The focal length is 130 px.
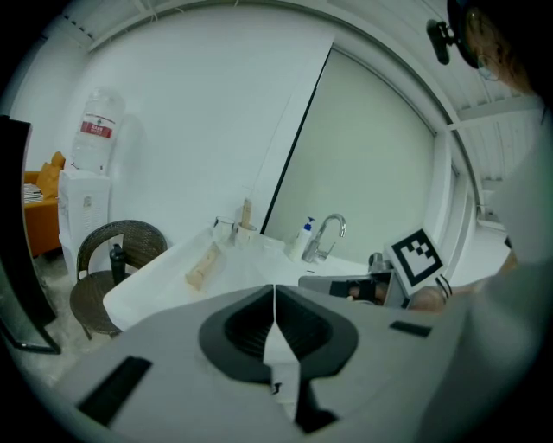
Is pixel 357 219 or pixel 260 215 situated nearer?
pixel 260 215

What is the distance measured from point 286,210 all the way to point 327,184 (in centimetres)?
30.3

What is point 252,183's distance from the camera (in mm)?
556

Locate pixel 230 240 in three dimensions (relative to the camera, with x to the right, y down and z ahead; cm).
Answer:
(-18.6, 7.6, 50.5)

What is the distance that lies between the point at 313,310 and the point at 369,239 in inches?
40.98

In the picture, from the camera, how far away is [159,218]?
528mm

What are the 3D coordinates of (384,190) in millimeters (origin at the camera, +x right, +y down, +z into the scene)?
(807, -230, 802)

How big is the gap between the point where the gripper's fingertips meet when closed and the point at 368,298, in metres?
0.10

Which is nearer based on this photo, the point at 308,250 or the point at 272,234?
the point at 308,250

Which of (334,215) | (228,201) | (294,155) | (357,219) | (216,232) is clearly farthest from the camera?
(357,219)

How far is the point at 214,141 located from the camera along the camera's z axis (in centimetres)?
50.2

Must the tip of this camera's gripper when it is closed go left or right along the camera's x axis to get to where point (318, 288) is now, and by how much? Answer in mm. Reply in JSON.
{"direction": "right", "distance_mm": 46}

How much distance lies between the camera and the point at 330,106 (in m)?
0.67

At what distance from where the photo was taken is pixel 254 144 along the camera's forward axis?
0.53 meters

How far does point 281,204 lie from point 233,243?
361mm

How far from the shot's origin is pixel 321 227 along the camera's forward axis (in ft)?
1.86

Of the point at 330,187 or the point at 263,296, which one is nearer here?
the point at 263,296

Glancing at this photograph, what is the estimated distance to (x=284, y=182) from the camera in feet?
2.38

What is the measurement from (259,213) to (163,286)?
451 mm

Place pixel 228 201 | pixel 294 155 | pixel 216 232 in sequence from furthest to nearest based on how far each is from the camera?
pixel 294 155
pixel 228 201
pixel 216 232

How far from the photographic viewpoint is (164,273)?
0.683 feet

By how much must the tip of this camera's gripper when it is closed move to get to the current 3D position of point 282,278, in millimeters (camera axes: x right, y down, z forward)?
(13, 156, 346)

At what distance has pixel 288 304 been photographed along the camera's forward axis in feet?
0.28

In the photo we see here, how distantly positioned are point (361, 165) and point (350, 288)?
0.91m

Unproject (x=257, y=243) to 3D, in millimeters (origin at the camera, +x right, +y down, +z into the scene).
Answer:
(-86, 99, 569)

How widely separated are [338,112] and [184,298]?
1159 millimetres

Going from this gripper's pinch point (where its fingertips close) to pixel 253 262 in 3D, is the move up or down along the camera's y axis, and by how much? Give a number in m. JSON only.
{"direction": "down", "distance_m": 0.100}
